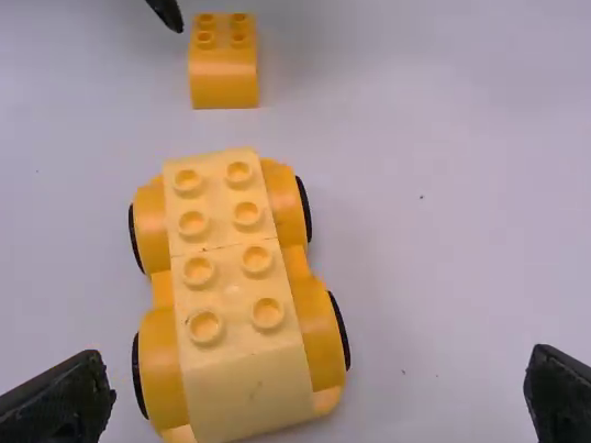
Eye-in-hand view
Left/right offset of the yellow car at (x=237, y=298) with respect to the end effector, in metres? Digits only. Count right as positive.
-0.021
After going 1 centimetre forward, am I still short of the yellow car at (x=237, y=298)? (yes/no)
Yes.
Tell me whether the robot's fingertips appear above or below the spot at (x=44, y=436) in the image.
Above.
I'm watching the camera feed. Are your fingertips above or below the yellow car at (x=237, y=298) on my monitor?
Below.
